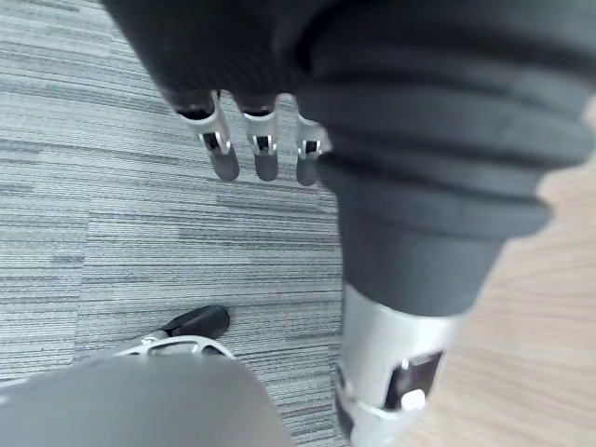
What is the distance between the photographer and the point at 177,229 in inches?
21.87

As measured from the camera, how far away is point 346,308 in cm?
8.5

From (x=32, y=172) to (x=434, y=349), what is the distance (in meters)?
0.675

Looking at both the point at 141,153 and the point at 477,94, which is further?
the point at 141,153

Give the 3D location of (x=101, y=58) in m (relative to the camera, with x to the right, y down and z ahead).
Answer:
(-0.418, -0.355, 0.576)

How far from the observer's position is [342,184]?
64mm

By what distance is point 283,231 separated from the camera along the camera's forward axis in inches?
24.78

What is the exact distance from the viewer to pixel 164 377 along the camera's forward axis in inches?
6.49

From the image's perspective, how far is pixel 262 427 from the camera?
145 mm

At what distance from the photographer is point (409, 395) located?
3.37 inches

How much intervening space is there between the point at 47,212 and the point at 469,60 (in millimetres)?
650

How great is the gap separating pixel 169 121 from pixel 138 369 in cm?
56.1

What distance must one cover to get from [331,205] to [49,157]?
56.1 cm

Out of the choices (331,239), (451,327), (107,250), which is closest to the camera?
(451,327)

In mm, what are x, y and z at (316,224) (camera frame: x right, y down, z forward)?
(27, -15, 661)

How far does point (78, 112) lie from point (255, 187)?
361 mm

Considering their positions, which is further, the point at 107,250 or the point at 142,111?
the point at 142,111

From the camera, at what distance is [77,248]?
0.491m

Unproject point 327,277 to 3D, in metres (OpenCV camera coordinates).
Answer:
(0.052, 0.105, 0.642)

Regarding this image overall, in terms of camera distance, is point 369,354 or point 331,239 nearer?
point 369,354

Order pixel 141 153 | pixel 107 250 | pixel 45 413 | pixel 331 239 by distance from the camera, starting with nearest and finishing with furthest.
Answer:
pixel 45 413
pixel 107 250
pixel 141 153
pixel 331 239

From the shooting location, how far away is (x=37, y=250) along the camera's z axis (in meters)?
0.469

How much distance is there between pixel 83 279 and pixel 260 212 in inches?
13.27
